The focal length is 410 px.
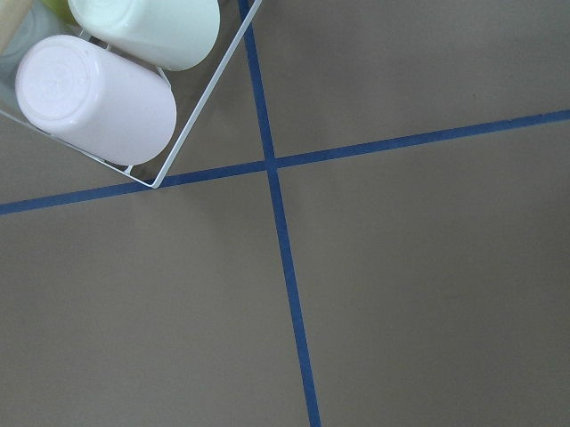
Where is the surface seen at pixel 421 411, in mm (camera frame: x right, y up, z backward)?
(126, -181, -382)

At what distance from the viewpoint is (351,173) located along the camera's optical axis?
0.396 metres

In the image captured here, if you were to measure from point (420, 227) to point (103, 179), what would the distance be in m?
0.305

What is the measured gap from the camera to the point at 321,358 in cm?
38.5

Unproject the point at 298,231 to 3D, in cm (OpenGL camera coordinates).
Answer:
(1.3, -1.5, -39.3)

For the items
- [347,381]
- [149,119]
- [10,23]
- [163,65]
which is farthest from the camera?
[347,381]

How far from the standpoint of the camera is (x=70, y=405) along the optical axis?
381 mm

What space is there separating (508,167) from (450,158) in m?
0.056

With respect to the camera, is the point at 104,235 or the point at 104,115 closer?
the point at 104,115

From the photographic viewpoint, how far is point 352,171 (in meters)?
0.396

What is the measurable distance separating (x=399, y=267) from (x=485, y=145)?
0.145 metres

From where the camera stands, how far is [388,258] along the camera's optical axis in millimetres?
391

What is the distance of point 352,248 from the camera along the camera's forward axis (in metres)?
0.392

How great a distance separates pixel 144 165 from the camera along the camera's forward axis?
0.393 meters

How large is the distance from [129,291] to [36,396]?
0.421ft

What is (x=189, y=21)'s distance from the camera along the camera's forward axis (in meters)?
0.284

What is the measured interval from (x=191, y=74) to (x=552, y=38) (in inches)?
14.05

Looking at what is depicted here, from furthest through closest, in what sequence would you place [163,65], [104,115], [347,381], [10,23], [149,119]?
[347,381] > [163,65] > [149,119] > [104,115] > [10,23]

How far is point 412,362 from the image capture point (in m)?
0.385

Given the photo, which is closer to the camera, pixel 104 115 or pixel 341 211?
pixel 104 115

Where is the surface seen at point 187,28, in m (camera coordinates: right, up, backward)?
(-0.067, 0.130, -0.285)

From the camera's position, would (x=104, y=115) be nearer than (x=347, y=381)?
Yes

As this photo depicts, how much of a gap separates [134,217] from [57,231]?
7.3cm
